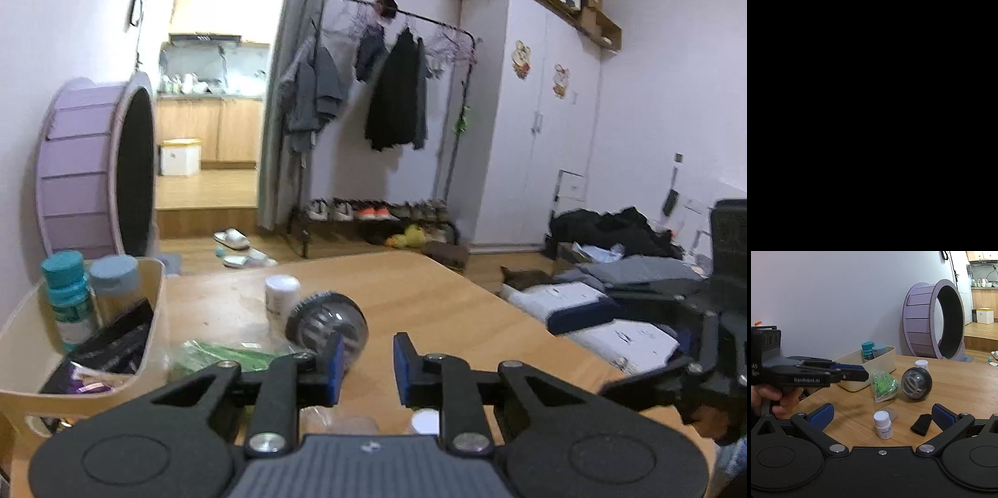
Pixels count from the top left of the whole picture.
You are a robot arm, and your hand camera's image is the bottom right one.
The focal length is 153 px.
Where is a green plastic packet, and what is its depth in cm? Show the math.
Location: (884, 386)
Edges: (872, 388), (897, 383)
Apparent span = sqrt((897 - 872)**2 + (388 - 383)**2) = 25 px
True span ~ 6.0 cm
Depth = focal length * true span / apparent span = 153 * 6.0 / 25 = 36.7 cm
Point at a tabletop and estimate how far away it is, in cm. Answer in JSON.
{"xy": [980, 387], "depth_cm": 31.1}
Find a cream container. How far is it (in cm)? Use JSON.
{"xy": [878, 365], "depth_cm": 43.0}
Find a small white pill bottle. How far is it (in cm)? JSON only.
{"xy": [882, 424], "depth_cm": 23.1}
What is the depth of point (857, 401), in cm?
36.6
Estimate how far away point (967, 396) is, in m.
0.298
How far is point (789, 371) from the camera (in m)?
0.177
